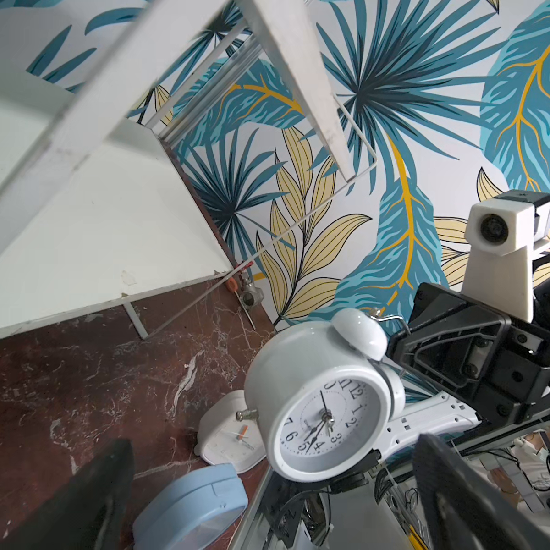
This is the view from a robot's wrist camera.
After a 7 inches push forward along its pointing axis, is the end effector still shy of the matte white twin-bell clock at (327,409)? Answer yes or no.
no
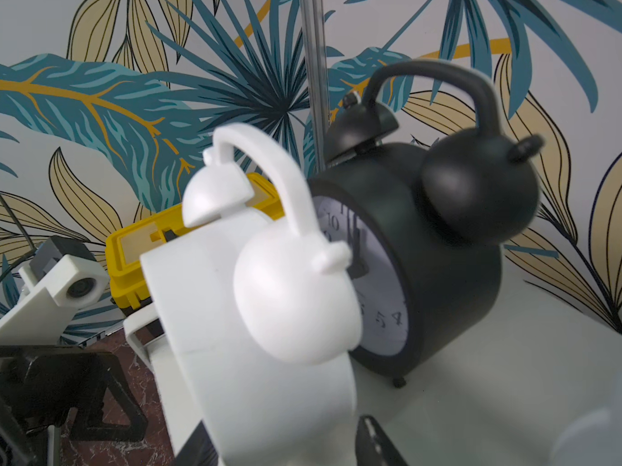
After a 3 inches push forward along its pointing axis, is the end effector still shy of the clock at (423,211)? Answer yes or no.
no
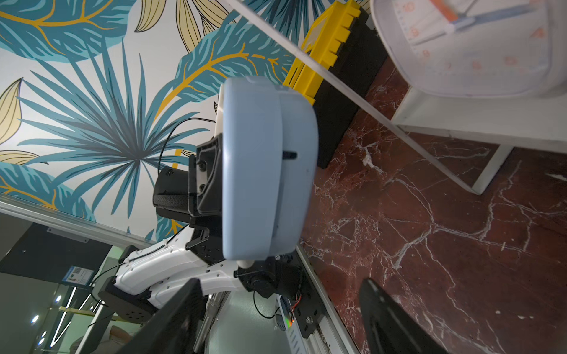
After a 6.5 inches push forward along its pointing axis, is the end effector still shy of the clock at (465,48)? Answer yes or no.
no
